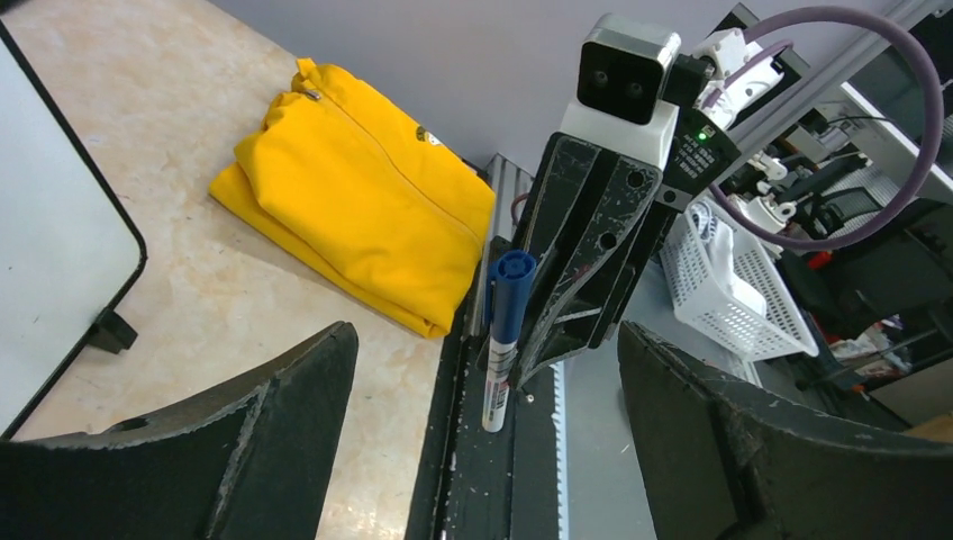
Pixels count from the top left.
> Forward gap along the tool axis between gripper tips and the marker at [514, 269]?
About 13 millimeters.
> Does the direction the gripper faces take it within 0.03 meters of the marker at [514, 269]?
Yes.
